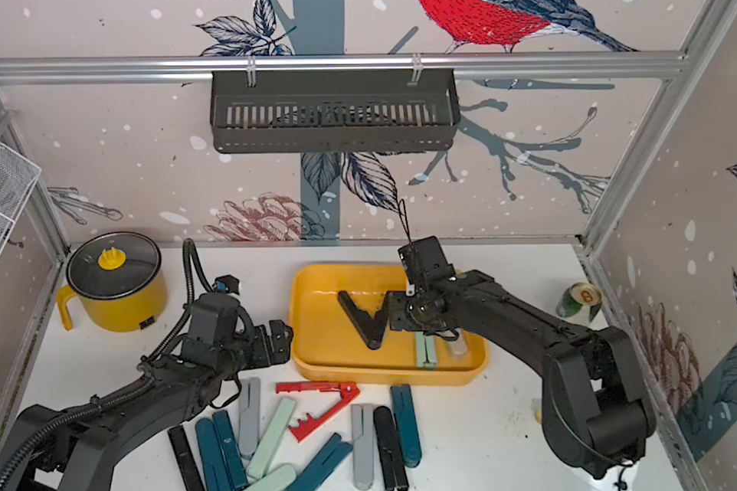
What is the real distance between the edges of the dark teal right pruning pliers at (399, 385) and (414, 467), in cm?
14.1
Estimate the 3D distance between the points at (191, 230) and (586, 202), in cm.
86.9
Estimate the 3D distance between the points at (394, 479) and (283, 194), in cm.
61.9
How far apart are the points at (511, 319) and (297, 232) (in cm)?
68.3
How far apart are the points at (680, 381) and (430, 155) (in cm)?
60.9
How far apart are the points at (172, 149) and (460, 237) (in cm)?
66.4
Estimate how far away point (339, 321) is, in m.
1.098
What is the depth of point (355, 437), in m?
0.932
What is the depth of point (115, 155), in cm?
110.8
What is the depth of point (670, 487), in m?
0.895
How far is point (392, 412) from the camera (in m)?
0.952
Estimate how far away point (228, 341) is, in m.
0.756
